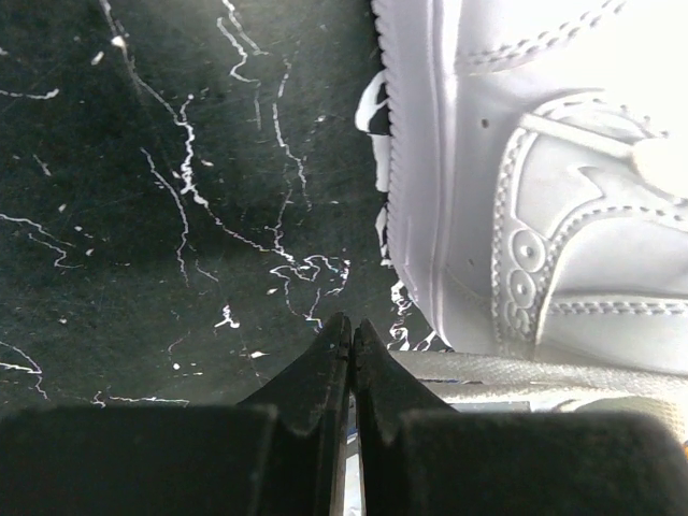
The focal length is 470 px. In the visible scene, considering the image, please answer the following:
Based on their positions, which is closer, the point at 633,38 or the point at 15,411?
the point at 633,38

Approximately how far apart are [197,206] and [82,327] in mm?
57

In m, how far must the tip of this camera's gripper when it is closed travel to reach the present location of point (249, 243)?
0.041

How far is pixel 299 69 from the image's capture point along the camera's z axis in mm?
116

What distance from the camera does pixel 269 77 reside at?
114mm

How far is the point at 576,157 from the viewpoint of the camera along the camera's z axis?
0.278 ft

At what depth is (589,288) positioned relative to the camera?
0.320ft

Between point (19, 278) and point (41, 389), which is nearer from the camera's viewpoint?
point (19, 278)

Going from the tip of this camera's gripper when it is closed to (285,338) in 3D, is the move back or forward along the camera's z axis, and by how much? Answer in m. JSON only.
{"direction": "forward", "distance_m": 0.057}

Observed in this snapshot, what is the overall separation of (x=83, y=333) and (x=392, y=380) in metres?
0.112

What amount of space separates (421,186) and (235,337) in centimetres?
10.3

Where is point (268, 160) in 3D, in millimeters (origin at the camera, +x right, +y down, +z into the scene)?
(-21, -27, 132)

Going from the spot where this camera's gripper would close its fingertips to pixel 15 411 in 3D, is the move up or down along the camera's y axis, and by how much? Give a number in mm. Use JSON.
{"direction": "down", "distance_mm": 35}

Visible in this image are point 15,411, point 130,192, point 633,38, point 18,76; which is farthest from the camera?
point 15,411

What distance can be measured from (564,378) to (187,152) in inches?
4.34

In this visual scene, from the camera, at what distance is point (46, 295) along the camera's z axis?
0.133 meters

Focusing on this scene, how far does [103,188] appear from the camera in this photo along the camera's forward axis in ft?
0.384

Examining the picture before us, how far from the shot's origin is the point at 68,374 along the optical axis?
16.2 centimetres

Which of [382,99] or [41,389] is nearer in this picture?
[382,99]

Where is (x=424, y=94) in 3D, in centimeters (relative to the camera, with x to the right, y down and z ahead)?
(1.9, -3.8, 10.8)

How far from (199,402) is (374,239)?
0.113 meters

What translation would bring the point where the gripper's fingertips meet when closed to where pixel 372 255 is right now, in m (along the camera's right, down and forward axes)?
(0.009, -0.020, 0.040)

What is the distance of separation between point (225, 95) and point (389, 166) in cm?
6.1

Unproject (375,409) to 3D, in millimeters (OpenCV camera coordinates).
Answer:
(5, 24, 72)

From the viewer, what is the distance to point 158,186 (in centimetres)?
12.3

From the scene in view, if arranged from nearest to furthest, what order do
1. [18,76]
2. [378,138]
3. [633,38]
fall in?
[633,38]
[18,76]
[378,138]

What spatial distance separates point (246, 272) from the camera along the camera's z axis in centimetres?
16.3
